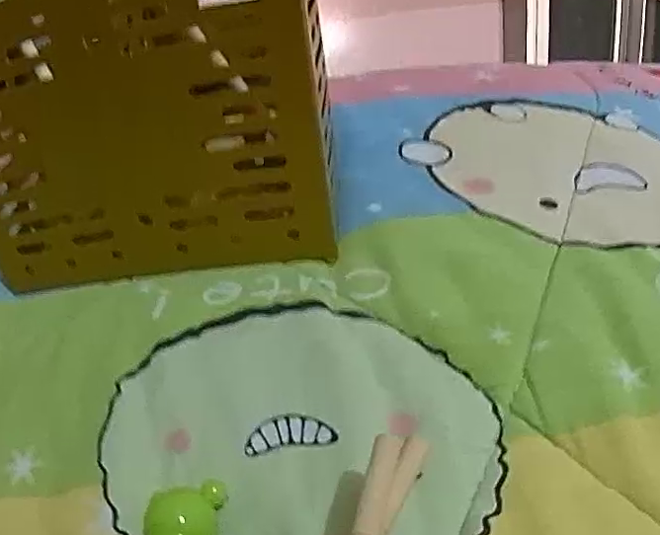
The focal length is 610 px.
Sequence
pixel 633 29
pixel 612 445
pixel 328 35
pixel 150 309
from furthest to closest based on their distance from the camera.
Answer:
pixel 633 29 → pixel 328 35 → pixel 150 309 → pixel 612 445

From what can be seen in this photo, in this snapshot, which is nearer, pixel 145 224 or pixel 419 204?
pixel 145 224

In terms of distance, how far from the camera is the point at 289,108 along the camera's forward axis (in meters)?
0.211

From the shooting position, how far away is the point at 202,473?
157mm

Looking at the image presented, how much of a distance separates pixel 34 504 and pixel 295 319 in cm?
10.4

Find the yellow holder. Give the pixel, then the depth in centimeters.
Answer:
(137,120), 21.2 centimeters

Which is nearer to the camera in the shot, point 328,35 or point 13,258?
point 13,258

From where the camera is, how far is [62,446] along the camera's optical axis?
170mm

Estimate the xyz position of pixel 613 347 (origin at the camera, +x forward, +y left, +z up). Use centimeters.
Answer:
(17.6, -8.9, -2.2)

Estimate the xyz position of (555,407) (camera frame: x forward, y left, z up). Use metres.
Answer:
(0.161, -0.064, -0.038)

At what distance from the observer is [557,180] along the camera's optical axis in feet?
0.859

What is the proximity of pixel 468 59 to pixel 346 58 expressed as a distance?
308 millimetres

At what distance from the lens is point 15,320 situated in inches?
9.26

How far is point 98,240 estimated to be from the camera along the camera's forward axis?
24.3 cm

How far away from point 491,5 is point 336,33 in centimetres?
39.1

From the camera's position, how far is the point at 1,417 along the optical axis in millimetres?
185

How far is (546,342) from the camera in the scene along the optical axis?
183mm

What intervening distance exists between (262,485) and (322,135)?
125 millimetres
